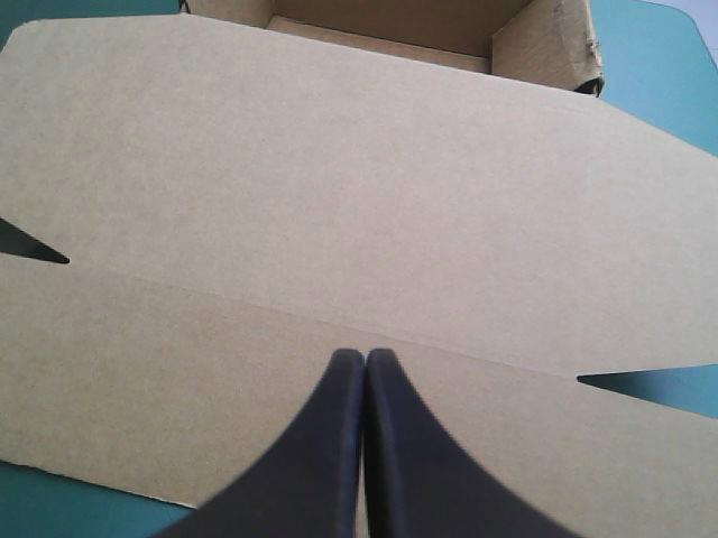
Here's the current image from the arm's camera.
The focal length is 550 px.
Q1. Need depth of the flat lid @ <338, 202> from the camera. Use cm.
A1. around 32.1 cm

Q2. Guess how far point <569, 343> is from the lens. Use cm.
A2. around 29.6 cm

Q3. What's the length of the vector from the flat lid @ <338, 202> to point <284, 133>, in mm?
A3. around 55 mm

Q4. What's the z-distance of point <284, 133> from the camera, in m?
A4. around 0.334 m

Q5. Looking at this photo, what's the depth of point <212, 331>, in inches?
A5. around 11.5 in

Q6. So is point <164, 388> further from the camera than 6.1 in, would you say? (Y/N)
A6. Y

